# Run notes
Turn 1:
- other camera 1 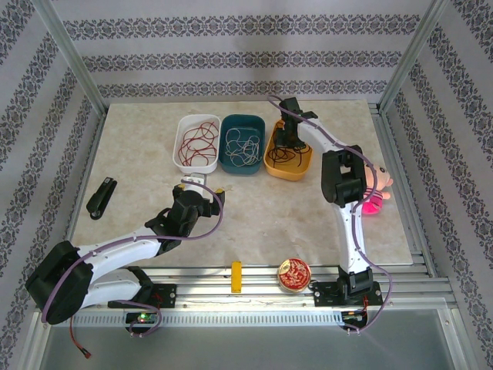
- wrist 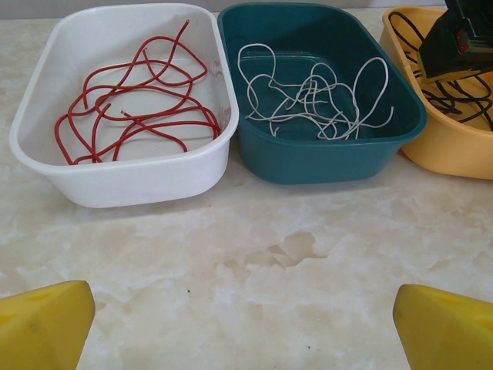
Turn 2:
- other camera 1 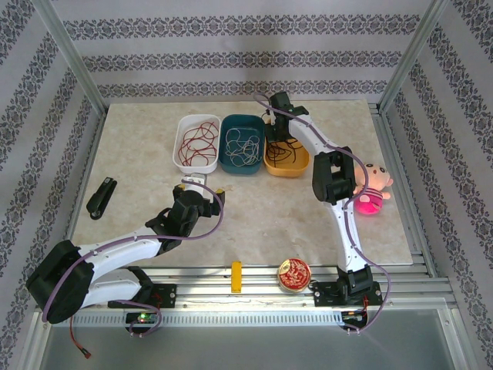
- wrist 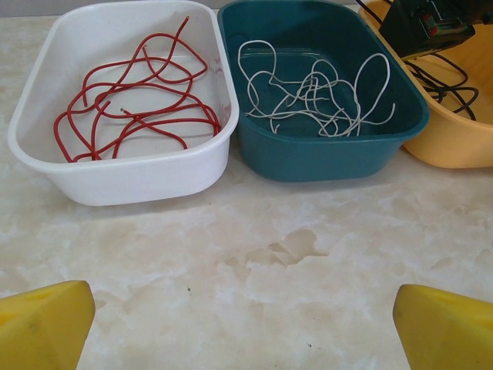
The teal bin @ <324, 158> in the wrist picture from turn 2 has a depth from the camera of 23.4 centimetres.
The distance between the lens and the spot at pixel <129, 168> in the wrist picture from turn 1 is 19.4 centimetres.
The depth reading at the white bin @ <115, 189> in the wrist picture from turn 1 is 21.3 centimetres.
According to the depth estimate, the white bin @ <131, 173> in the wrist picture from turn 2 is 19.9 centimetres from the camera.
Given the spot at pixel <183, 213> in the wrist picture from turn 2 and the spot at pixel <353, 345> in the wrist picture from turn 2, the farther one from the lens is the spot at pixel <183, 213> in the wrist picture from turn 2.
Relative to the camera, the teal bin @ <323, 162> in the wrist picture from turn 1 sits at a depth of 24.0 centimetres.
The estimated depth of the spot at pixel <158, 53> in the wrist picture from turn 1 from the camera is 37.0 centimetres.
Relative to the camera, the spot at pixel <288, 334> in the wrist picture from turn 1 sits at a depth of 19.9 centimetres.
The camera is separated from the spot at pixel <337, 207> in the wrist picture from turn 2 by 26.1 centimetres.
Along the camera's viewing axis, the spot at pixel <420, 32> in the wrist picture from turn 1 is 39.7 centimetres out.
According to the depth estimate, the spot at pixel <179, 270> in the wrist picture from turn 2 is 22.0 centimetres from the camera.
